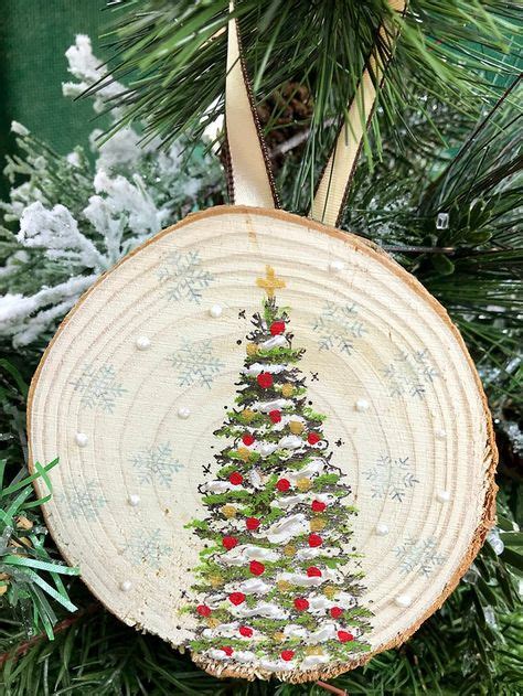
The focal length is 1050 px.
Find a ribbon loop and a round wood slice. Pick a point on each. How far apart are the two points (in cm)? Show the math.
Ribbon loop: pixel (245, 135), depth ~ 19.6 cm
Round wood slice: pixel (184, 388), depth ~ 20.7 cm
Difference in the image plane ~ 4.9 cm
Depth difference = 20.7 - 19.6 = 1.1 cm
Straight-line distance = sqrt(difference in the image plane**2 + depth difference**2) = sqrt(4.9**2 + 1.1**2) = 5.0 cm
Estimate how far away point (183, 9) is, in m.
0.181
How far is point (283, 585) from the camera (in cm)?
21.9
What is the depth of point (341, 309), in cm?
19.8
